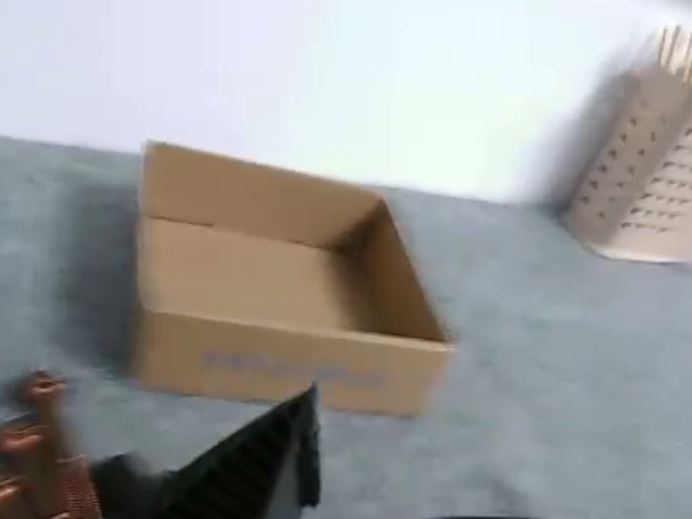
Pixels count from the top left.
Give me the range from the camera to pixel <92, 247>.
397 millimetres
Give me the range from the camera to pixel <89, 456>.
291 millimetres
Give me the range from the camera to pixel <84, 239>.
401 millimetres
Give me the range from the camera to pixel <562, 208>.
659 millimetres
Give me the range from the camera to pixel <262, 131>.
516 millimetres
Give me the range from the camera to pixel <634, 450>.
428 millimetres
